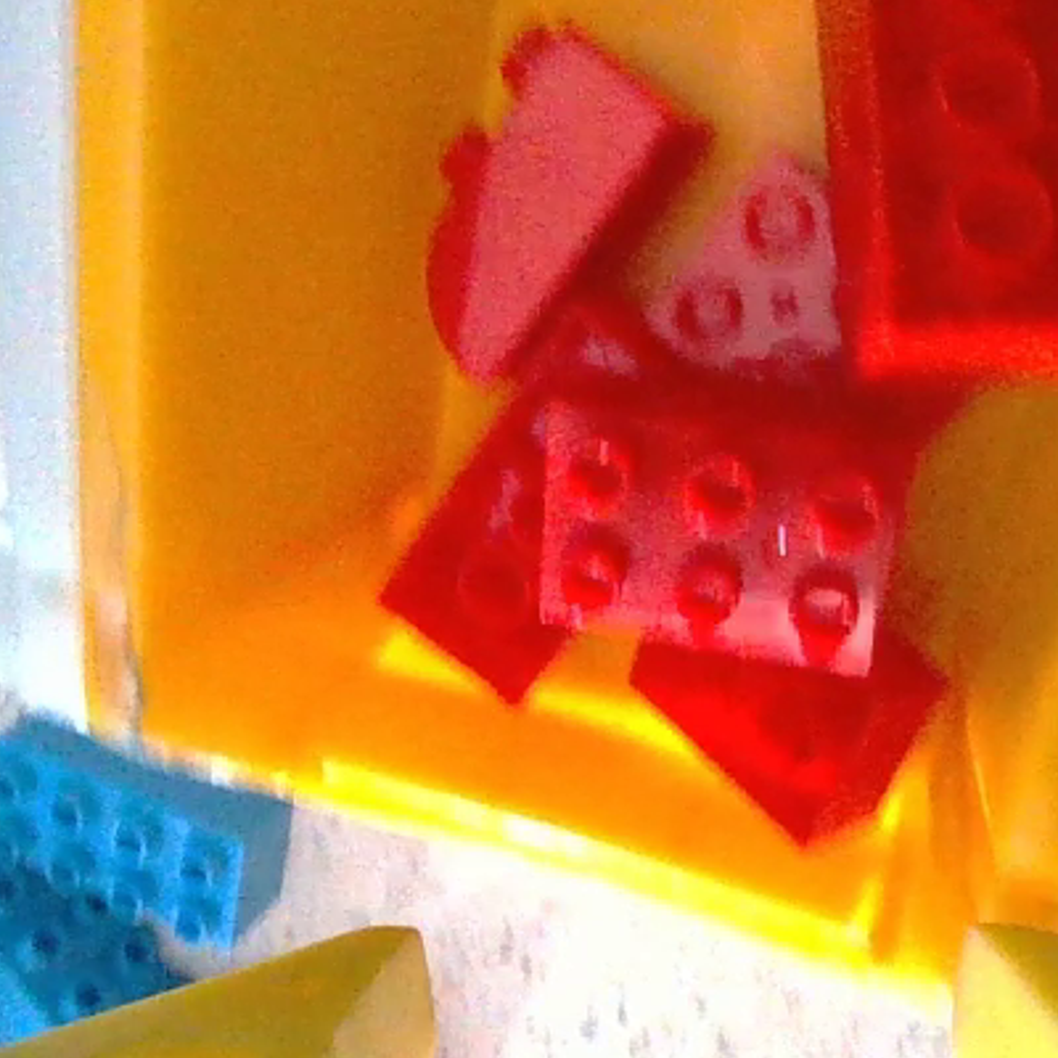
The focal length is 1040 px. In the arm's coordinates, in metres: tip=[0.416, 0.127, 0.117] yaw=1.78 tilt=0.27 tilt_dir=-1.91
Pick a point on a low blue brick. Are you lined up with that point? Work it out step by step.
Low blue brick: at (40, 958)
Where the gripper would land: (799, 666)
Error right in the image: about -0.173 m
Error up in the image: about -0.089 m
Image right, in the arm's axes = (cos(yaw), sin(yaw)) = (cos(1.78), sin(1.78)) = (-0.208, 0.978)
Image up, in the arm's axes = (-sin(yaw), cos(yaw)) = (-0.978, -0.208)
Move = error right * image right + error up * image up = -0.173 * (-0.208, 0.978) + (-0.089) * (-0.978, -0.208) = (0.123, -0.151) m
New position = tip + move = (0.416, 0.127) + (0.123, -0.151) = (0.539, -0.024) m
Length of the move = sqrt(0.123^2 + (-0.151)^2) = 0.195 m
Lined up (within 0.02 m)? 0.195 >= 0.02, so no
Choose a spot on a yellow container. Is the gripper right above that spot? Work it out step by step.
Yellow container: at (281, 416)
Where the gripper would land: (799, 666)
Error right in the image: about -0.067 m
Error up in the image: about 0.042 m
Image right, in the arm's axes = (cos(yaw), sin(yaw)) = (cos(1.78), sin(1.78)) = (-0.208, 0.978)
Image up, in the arm's axes = (-sin(yaw), cos(yaw)) = (-0.978, -0.208)
Move = error right * image right + error up * image up = -0.067 * (-0.208, 0.978) + 0.042 * (-0.978, -0.208) = (-0.027, -0.074) m
New position = tip + move = (0.416, 0.127) + (-0.027, -0.074) = (0.389, 0.053) m
Length of the move = sqrt((-0.027)^2 + (-0.074)^2) = 0.079 m
Lined up (within 0.02 m)? 0.079 >= 0.02, so no
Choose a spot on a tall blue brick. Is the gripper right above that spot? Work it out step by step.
Tall blue brick: at (181, 847)
Where the gripper would land: (799, 666)
Error right in the image: about -0.134 m
Error up in the image: about -0.057 m
Image right, in the arm's axes = (cos(yaw), sin(yaw)) = (cos(1.78), sin(1.78)) = (-0.208, 0.978)
Image up, in the arm's axes = (-sin(yaw), cos(yaw)) = (-0.978, -0.208)
Move = error right * image right + error up * image up = -0.134 * (-0.208, 0.978) + (-0.057) * (-0.978, -0.208) = (0.084, -0.119) m
New position = tip + move = (0.416, 0.127) + (0.084, -0.119) = (0.500, 0.008) m
Length of the move = sqrt(0.084^2 + (-0.119)^2) = 0.146 m
Lined up (within 0.02 m)? 0.146 >= 0.02, so no
